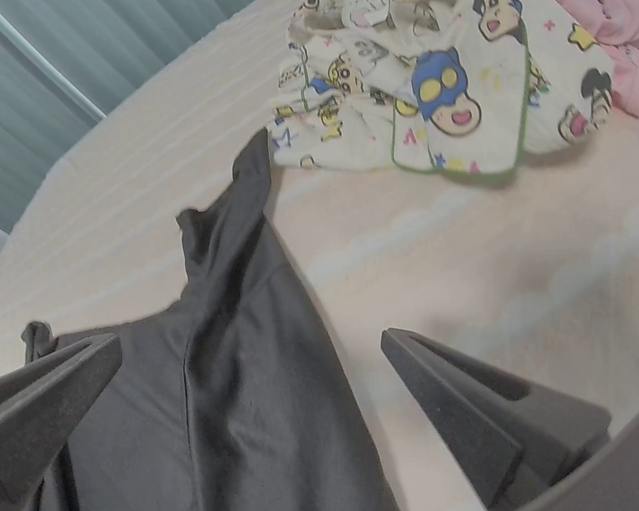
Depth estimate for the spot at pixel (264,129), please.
~23.8 cm.
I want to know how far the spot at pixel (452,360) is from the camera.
~8.2 cm.
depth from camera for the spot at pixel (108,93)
~103.8 cm.
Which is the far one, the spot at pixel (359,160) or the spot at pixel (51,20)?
The spot at pixel (51,20).
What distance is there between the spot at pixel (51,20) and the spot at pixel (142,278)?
~149.7 cm.
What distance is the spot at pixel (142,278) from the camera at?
~25.9 cm.
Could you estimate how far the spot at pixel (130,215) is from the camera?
~33.4 cm.
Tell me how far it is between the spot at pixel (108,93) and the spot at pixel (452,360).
~167.2 cm.
